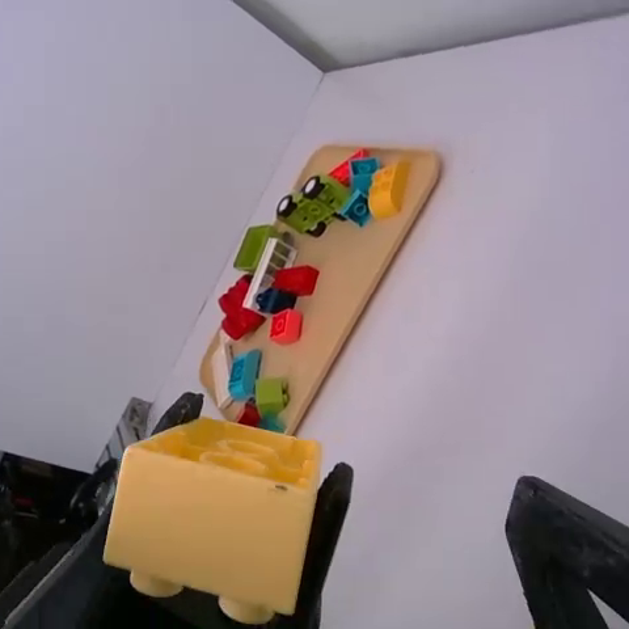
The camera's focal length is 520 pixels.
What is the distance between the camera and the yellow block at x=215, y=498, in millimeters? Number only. 77
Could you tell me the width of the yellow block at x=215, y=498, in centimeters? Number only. 3.0
